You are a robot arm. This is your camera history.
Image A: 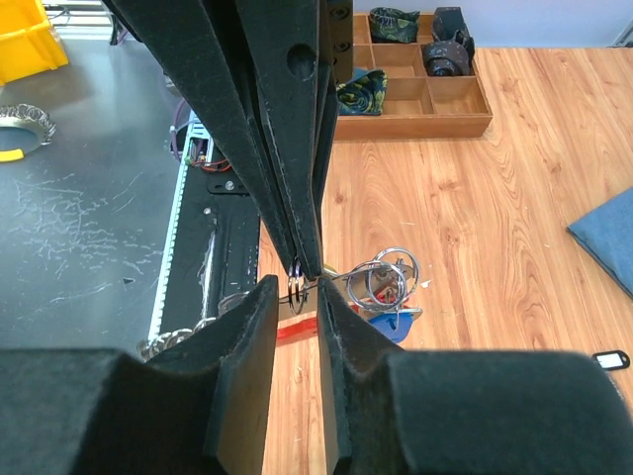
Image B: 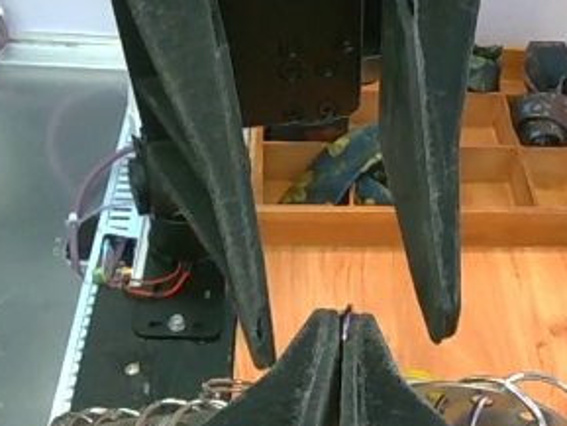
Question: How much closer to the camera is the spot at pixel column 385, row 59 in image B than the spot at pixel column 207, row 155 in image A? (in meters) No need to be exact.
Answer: 0.42

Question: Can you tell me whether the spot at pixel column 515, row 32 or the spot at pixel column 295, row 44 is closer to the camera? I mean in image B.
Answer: spot at pixel column 295, row 44

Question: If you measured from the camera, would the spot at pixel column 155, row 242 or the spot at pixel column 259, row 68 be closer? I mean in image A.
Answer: spot at pixel column 259, row 68

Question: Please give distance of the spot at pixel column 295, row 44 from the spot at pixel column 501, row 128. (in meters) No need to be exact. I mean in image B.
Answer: 0.63

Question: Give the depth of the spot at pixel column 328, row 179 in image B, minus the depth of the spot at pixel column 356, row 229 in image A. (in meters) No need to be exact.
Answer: 0.14

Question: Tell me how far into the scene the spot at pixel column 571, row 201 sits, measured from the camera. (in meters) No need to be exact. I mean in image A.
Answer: 0.58

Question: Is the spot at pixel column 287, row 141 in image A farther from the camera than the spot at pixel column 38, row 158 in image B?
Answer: nope

